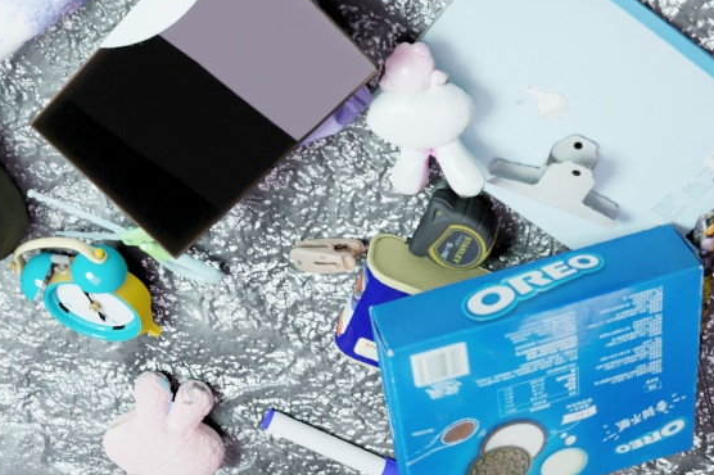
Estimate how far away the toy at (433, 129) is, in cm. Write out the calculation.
Opposite edges: (399, 44), (421, 190)
Real size ≈ 10.4 cm
Apparent size = √((421 − 399)² + (190 − 44)²) = 148 px
Focal length ≈ 1180 px
Depth = focal length × real size ÷ apparent size = 1180 × 10.4 ÷ 148 = 82.9 cm
